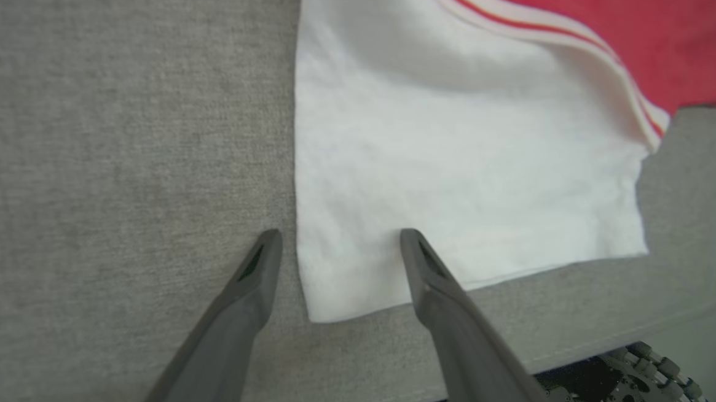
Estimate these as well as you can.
Estimate the distance between the camera and pixel (103, 240). Report lengths in metres. Answer: 0.082 metres
Could you figure out which of pixel (505, 320) and pixel (303, 250) is farther away? Answer: pixel (505, 320)
Which is further into the scene, pixel (232, 320) or the white panel at (447, 165)? Answer: the white panel at (447, 165)
